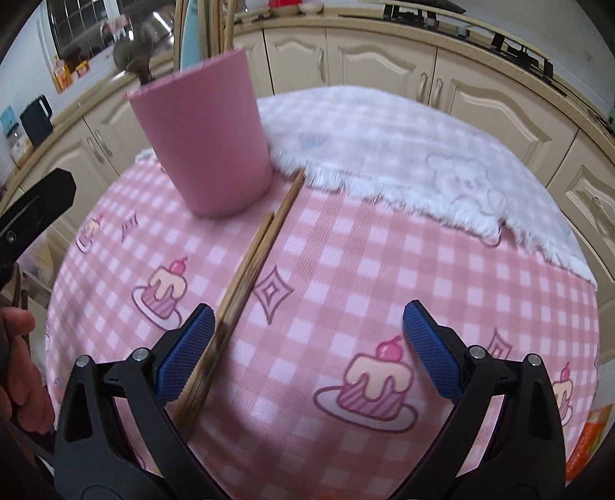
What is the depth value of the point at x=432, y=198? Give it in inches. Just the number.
6.3
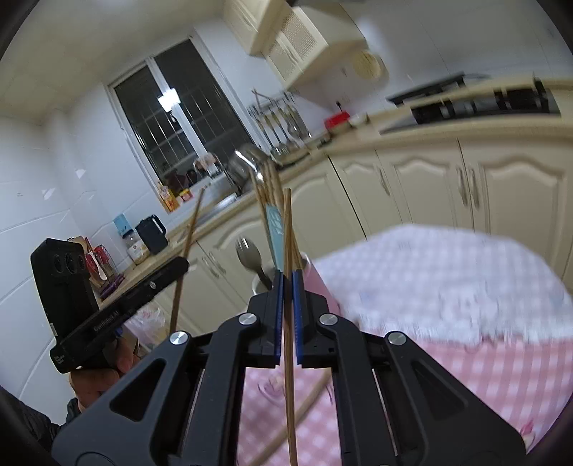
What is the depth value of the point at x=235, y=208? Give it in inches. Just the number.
43.7
